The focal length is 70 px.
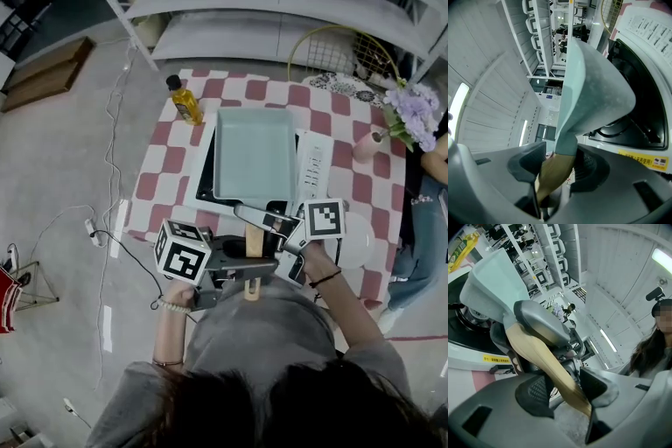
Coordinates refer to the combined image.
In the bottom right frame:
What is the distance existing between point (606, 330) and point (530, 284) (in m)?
4.691

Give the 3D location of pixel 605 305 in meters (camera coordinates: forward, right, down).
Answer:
(2.029, 1.688, -1.175)

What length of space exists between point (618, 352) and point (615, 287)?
2908 mm

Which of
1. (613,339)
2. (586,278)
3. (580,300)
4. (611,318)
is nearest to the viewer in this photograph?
(586,278)

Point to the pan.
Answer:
(494,271)

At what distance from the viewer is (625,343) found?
1.838 m

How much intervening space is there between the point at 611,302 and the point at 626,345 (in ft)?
5.824

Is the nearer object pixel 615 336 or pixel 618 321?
pixel 618 321

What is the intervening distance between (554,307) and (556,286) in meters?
1.515

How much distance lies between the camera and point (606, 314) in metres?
2.232

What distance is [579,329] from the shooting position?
4406 millimetres

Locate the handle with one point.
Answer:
[546,364]

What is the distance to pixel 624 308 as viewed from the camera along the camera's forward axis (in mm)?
1297

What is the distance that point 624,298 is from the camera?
1.118m

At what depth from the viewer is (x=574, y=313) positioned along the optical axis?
4642 mm

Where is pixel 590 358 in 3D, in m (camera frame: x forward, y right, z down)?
(4.534, 2.280, 1.733)

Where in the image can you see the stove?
(454, 329)

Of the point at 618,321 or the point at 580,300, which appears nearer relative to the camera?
the point at 618,321

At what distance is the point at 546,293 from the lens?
1.534 m

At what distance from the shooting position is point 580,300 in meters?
3.877
